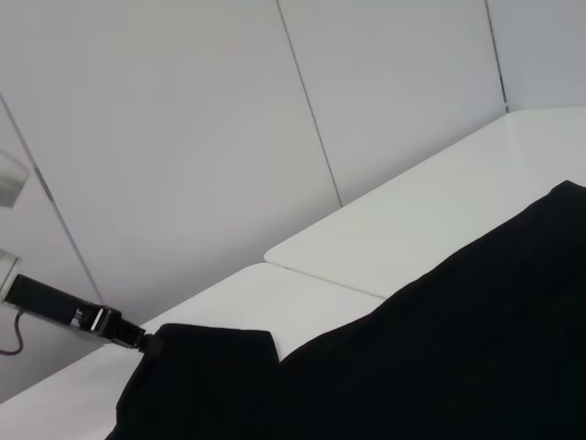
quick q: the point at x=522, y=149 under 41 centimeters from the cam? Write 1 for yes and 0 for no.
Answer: 0
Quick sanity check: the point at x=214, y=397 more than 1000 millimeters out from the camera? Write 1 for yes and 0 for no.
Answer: 0
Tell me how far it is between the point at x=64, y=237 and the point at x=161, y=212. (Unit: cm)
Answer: About 12.6 centimeters
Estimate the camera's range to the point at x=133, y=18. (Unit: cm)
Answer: About 78.6 centimeters
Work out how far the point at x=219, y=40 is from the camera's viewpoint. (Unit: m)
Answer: About 0.845 meters
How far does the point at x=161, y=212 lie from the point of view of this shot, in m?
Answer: About 0.845 meters
